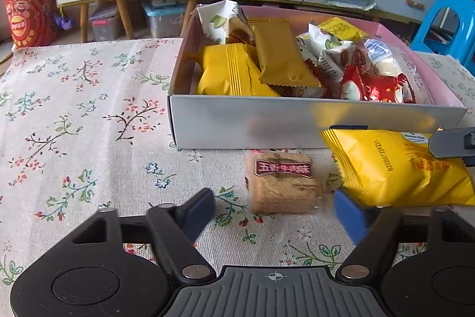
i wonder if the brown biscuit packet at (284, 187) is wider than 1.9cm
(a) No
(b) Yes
b
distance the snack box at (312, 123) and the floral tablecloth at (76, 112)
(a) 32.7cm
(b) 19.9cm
b
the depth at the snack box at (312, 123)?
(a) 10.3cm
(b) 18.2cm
b
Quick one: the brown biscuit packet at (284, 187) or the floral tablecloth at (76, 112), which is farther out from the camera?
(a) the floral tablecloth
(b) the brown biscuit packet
a
